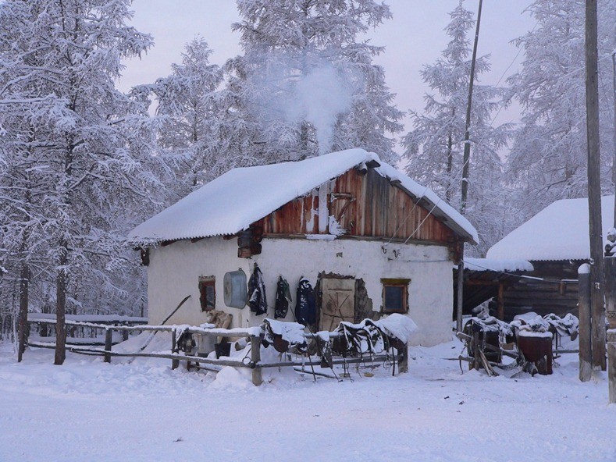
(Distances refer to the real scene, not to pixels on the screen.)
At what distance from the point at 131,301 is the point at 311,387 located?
2041 centimetres

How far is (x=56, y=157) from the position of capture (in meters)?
16.2

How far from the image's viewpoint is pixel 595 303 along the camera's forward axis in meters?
13.8

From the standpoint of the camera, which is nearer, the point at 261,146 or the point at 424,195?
the point at 424,195

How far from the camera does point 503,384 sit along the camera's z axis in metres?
12.7

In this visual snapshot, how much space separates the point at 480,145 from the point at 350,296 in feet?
51.7

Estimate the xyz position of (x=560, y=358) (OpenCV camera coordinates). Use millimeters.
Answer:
(6380, 3219, 17090)

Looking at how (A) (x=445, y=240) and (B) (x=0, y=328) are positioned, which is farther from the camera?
(B) (x=0, y=328)

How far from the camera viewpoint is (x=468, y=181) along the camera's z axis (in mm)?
29761

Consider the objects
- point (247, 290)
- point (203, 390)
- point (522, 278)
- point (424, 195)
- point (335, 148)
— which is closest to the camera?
point (203, 390)

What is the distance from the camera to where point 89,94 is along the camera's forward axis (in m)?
15.5

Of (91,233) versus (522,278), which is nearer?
(91,233)

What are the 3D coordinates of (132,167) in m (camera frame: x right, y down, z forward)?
(-3.94, -1.43, 15.19)

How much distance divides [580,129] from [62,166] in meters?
23.8

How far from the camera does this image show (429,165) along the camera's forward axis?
1241 inches

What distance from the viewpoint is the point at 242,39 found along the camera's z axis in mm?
28705

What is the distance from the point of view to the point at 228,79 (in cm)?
2810

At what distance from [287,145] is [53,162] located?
12450 mm

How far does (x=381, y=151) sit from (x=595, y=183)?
15699 mm

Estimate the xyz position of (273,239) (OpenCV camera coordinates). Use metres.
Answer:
(-0.83, 0.20, 16.42)

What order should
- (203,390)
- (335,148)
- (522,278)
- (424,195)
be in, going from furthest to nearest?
(335,148) > (522,278) > (424,195) > (203,390)

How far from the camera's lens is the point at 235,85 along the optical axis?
27424 mm

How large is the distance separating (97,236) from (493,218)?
22.5 metres
